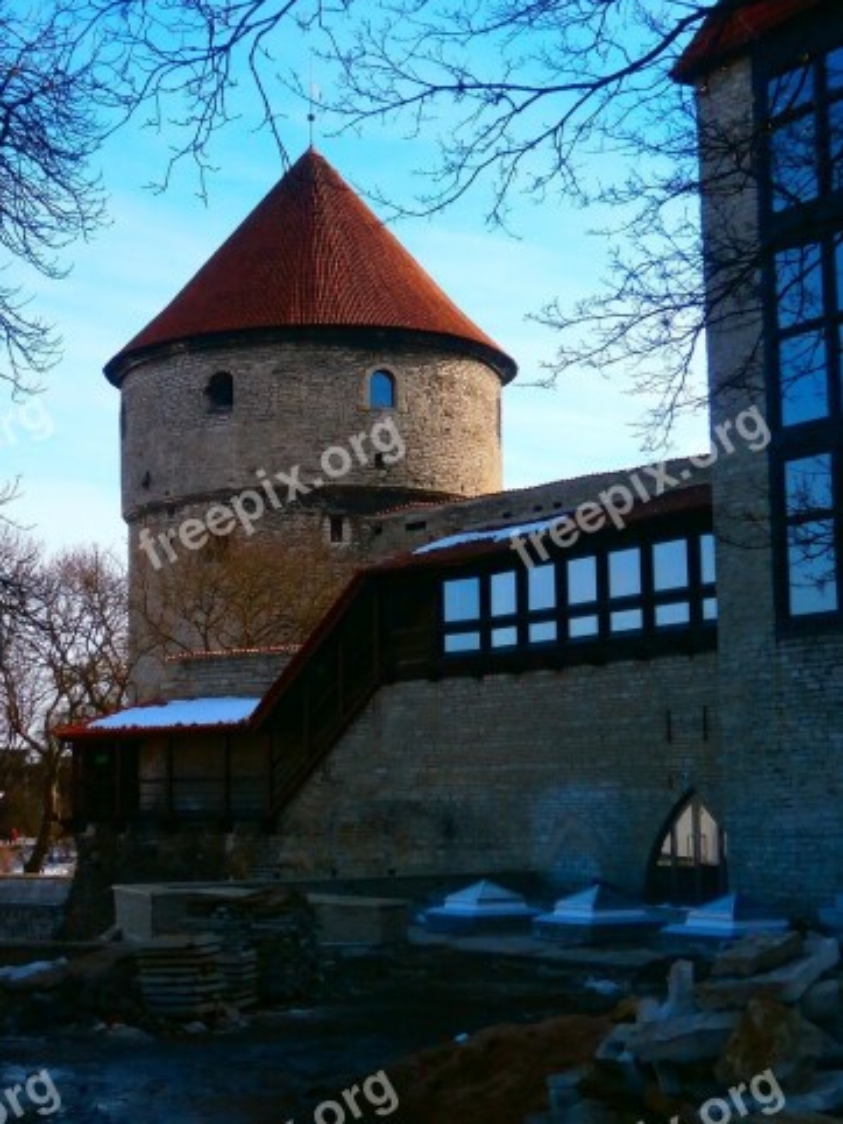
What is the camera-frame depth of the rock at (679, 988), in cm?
706.6
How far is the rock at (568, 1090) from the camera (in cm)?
708.8
